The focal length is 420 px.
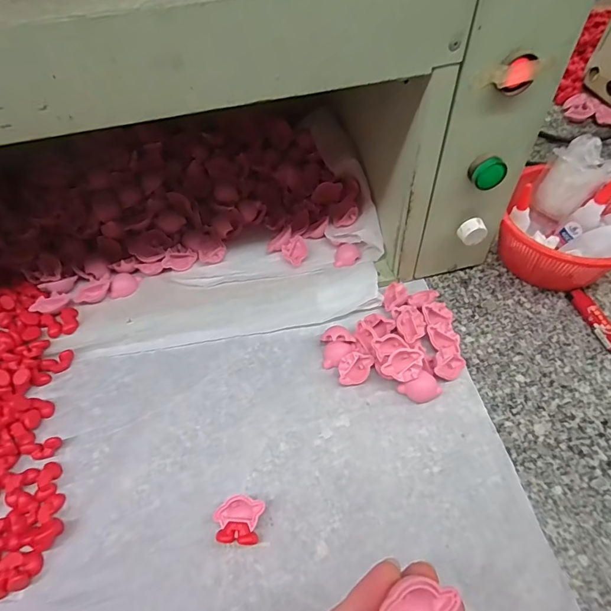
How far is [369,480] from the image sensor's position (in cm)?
34.5

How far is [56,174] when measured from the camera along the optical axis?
0.497 metres

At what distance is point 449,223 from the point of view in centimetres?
41.4

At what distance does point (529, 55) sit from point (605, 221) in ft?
0.801

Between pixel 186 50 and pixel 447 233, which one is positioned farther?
pixel 447 233

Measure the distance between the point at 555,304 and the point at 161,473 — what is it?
0.425 metres

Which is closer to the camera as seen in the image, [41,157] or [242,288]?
[242,288]

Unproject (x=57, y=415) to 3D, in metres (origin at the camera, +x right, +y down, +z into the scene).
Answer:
(-0.234, 0.103, 0.393)

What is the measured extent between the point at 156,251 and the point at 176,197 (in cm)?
7.4

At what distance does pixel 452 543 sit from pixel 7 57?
42.4 centimetres

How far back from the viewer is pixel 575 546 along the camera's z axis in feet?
1.023

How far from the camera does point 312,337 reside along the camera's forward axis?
43.2cm

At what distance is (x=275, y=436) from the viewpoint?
0.370 metres

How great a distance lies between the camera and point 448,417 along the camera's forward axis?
376 mm

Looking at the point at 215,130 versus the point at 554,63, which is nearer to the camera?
the point at 554,63

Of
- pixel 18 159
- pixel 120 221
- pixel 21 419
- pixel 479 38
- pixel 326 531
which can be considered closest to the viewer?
pixel 479 38

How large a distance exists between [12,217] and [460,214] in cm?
52.5

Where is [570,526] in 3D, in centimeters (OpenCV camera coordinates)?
(20.3, 16.9, 32.0)

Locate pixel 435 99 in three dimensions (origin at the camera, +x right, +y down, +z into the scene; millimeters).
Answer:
(94, -149, 302)

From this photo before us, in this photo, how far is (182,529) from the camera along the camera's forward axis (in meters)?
0.325

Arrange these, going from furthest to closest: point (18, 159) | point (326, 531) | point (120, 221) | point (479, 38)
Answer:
point (18, 159), point (120, 221), point (326, 531), point (479, 38)

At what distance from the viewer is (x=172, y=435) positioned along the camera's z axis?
375 millimetres

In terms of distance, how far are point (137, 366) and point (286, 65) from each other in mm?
309
